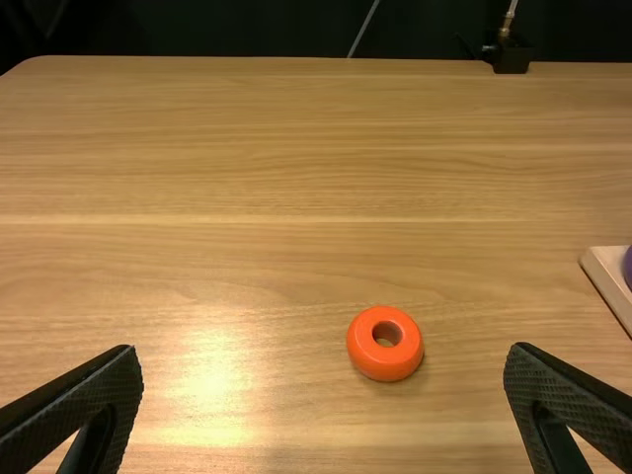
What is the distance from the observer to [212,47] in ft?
1.902

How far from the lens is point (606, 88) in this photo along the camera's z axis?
0.505m

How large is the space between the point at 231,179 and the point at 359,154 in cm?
12.6

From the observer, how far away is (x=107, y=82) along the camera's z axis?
490 millimetres

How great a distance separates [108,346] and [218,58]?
1.509 ft

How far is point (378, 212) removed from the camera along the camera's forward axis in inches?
12.53

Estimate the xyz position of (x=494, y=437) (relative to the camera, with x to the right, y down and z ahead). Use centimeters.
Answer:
(8.9, 10.3, 19.4)

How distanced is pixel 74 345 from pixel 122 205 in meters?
0.129

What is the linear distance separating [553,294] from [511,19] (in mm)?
448

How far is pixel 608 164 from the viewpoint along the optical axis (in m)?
0.377

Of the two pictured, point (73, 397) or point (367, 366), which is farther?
point (367, 366)

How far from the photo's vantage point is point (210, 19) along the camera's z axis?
555 millimetres

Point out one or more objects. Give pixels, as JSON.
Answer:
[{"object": "orange ring", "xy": [385, 343]}]

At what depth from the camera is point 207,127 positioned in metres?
0.413

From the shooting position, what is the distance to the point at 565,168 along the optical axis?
0.370 meters

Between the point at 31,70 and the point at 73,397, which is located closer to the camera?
the point at 73,397

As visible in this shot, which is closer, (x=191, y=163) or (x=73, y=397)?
(x=73, y=397)

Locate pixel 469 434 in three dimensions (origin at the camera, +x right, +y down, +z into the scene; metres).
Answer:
(0.076, 0.102, 0.195)
